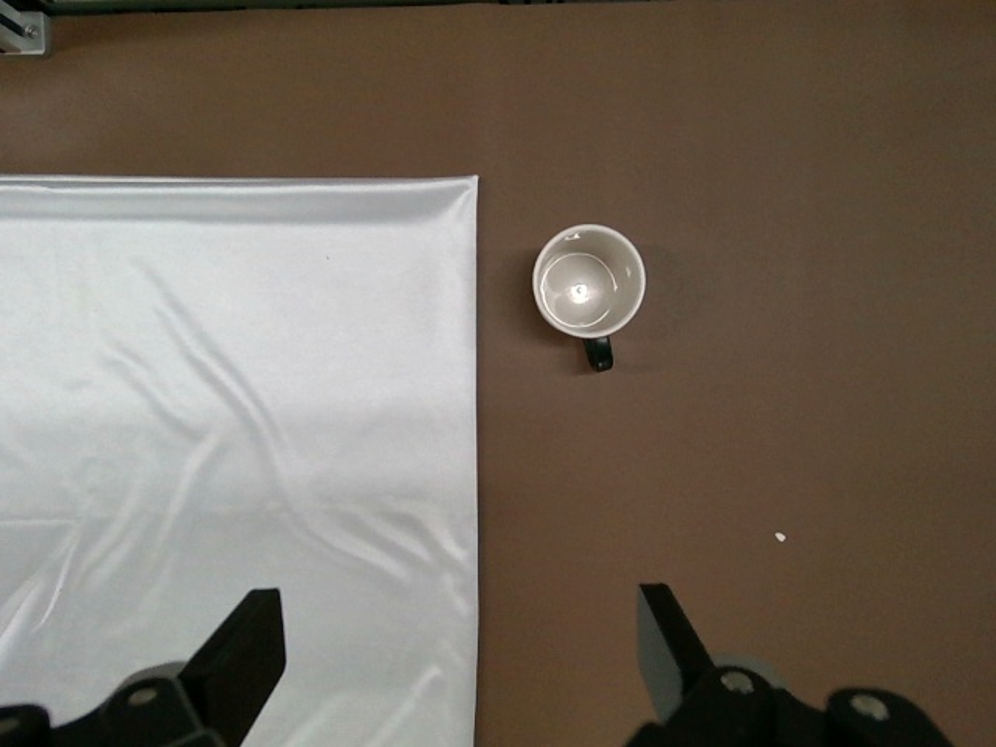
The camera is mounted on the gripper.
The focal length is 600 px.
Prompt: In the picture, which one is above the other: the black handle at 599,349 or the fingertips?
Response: the black handle at 599,349

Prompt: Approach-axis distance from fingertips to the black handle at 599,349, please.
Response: 41.8 centimeters

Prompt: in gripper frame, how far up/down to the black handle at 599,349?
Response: up: 3.7 centimeters

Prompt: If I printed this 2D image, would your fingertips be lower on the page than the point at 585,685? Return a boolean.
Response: false

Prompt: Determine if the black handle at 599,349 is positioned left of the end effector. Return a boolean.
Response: false

